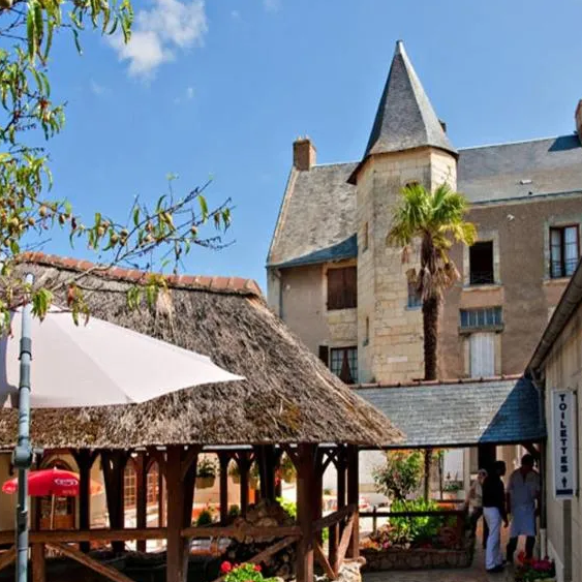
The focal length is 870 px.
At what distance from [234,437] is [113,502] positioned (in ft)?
17.9

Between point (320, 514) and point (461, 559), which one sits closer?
point (320, 514)

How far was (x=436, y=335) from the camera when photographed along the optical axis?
22.4m

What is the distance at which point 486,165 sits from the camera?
28.4m

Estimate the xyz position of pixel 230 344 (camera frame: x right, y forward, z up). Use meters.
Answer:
(-0.69, 9.84, -0.61)

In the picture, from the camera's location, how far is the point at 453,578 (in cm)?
1279

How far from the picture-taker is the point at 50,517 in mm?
19272

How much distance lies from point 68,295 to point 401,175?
2268 centimetres

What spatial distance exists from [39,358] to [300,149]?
96.6 feet

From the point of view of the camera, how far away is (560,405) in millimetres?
8362

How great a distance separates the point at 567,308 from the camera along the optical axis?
24.0 ft

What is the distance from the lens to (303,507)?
911 centimetres

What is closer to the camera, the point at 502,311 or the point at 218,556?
the point at 218,556

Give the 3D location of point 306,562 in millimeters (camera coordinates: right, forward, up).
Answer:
(162, 9054, -2845)

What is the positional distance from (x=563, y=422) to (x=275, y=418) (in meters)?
2.76

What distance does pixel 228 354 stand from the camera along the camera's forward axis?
9.62 metres

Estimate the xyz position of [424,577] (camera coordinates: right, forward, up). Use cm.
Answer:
(201, 1305, -432)

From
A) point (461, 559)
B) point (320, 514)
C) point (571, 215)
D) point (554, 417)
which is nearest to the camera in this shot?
point (554, 417)

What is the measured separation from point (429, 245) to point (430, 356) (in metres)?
2.84

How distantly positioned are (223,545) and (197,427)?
8274mm

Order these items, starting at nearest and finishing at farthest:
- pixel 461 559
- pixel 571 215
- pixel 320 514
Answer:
pixel 320 514
pixel 461 559
pixel 571 215

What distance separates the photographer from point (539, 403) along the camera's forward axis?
45.9 ft

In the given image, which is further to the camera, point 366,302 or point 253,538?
point 366,302
